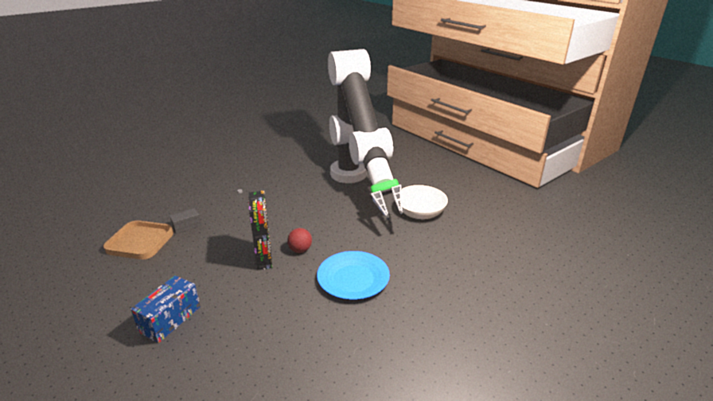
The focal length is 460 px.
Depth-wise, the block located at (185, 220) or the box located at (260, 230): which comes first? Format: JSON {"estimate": "box"}
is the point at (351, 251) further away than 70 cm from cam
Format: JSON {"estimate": true}
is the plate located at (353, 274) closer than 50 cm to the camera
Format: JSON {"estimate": false}
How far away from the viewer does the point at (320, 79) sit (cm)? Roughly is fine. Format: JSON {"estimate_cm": 259}
